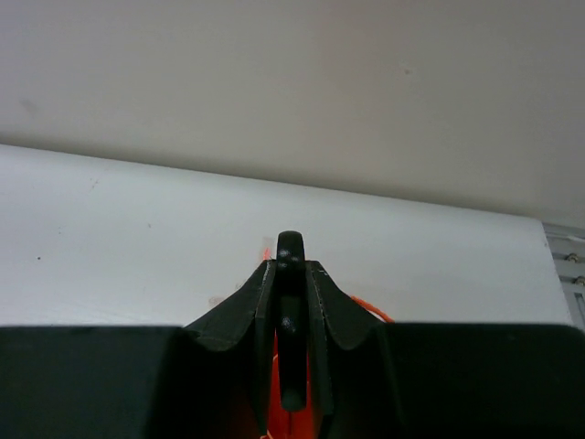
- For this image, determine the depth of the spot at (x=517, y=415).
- 0.029 m
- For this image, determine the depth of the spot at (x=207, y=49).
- 0.330 m
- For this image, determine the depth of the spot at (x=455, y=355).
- 0.032 m
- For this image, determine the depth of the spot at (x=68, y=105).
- 0.413 m
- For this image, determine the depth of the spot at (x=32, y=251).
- 0.375 m
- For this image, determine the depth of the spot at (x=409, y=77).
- 0.315 m
